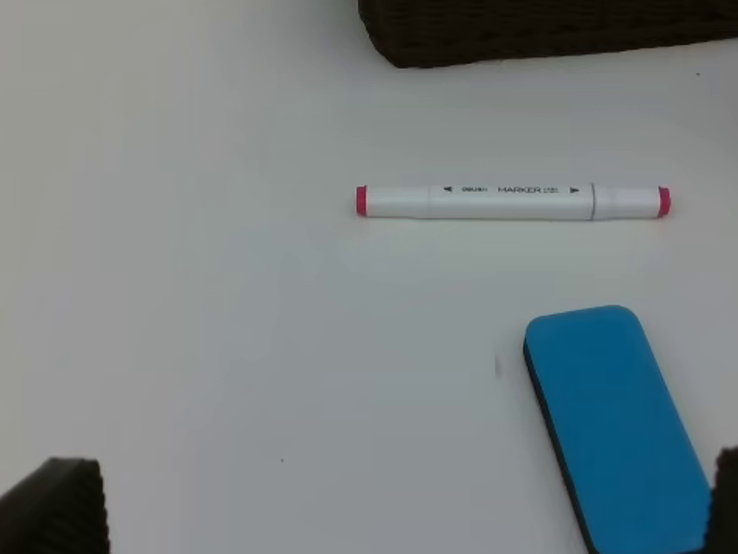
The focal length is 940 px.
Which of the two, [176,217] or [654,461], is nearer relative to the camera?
[654,461]

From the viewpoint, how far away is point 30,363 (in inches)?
16.41

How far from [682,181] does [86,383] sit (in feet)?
0.977

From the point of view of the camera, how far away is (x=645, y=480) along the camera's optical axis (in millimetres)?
360

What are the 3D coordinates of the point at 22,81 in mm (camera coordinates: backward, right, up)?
(-529, -193, 109)

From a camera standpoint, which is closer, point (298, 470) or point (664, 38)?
point (298, 470)

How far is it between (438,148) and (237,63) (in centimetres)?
13.1

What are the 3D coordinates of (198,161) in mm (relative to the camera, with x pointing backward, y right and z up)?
(-488, -88, 60)

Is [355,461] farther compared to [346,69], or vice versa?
[346,69]

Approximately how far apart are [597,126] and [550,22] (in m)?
0.060

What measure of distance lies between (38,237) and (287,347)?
0.141 m

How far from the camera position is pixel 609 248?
1.456 ft

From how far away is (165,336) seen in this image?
16.63 inches

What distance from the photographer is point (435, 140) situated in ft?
1.612

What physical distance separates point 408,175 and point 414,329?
9.4 cm

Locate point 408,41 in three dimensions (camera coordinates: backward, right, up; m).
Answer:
(-0.499, 0.021, 0.125)

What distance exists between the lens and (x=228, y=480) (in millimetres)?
380

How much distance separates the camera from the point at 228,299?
0.434 m

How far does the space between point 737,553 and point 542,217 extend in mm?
347

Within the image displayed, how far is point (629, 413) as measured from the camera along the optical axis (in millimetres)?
377

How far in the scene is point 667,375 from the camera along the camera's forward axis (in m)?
0.402
